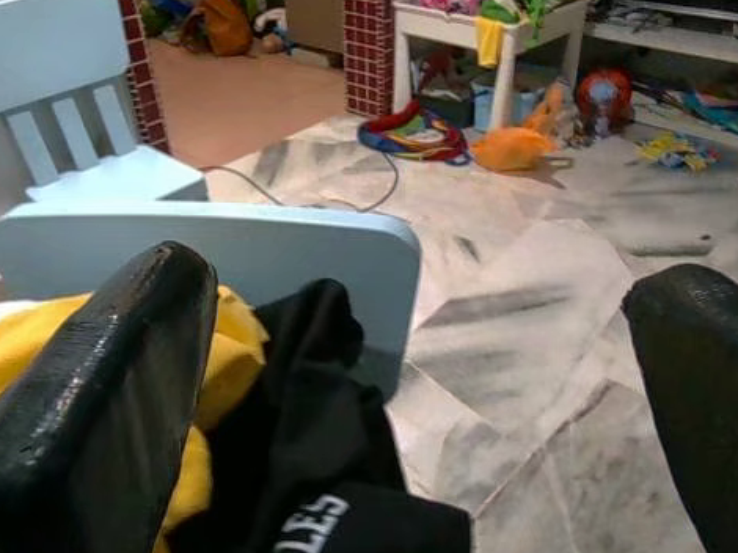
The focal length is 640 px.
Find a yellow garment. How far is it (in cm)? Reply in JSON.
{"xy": [489, 30], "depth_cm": 175.5}
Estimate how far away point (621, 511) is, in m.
0.97
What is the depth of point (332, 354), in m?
0.41
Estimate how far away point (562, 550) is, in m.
0.92
